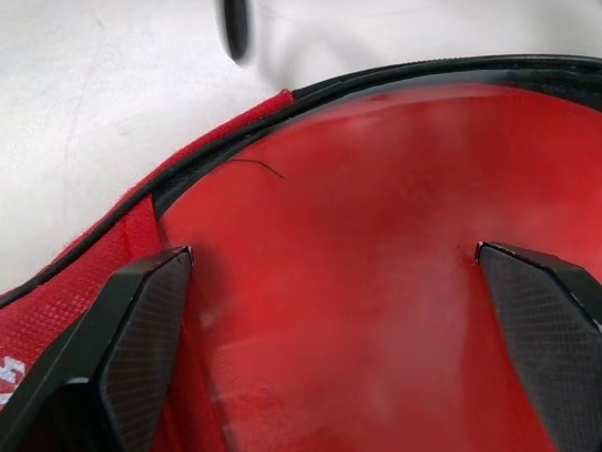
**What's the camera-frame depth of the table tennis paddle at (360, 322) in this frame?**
Approximately 0.099 m

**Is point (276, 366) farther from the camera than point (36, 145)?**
Nope

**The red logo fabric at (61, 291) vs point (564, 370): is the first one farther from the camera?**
Yep

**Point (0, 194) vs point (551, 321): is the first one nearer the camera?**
Nope

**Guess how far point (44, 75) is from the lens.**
Approximately 0.143 m

